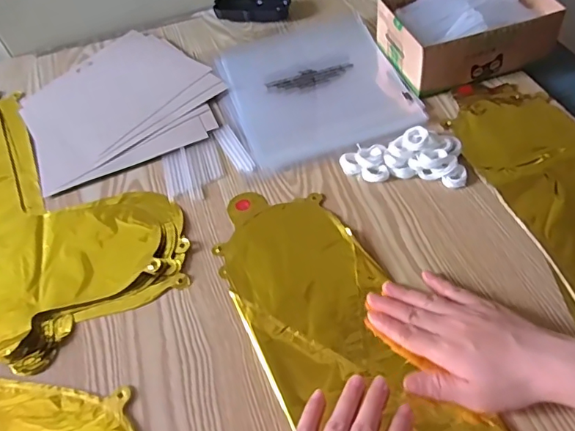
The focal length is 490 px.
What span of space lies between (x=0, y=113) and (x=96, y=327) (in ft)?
1.209

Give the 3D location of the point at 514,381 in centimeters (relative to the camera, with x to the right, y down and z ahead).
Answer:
(16.2, 11.8, 34.9)

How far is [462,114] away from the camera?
557 mm

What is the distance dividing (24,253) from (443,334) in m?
0.413

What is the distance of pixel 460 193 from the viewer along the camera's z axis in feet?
1.638

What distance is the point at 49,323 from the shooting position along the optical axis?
46.1 centimetres

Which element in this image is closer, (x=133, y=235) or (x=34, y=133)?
(x=133, y=235)

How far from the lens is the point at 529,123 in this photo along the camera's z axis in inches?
21.50

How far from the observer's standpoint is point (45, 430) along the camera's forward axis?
1.340ft

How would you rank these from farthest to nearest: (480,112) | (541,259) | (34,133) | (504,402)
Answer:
(34,133) > (480,112) > (541,259) > (504,402)

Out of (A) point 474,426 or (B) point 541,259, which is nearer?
(A) point 474,426

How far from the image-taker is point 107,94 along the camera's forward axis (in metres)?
0.657

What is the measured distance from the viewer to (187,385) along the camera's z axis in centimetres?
41.7

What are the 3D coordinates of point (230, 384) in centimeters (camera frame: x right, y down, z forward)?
(-4.6, 13.9, 41.3)

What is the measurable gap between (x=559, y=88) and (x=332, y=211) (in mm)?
349

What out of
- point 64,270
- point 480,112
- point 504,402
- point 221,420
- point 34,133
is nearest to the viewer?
point 504,402

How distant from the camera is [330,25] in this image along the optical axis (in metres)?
0.698

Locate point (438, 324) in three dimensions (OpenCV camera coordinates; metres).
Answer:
(0.122, 0.088, 0.396)

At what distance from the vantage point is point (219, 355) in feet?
1.408

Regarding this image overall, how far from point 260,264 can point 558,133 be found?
35.9 centimetres

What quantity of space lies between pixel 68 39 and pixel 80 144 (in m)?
0.223

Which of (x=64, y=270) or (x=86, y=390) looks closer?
(x=86, y=390)

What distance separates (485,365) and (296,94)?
39.0cm
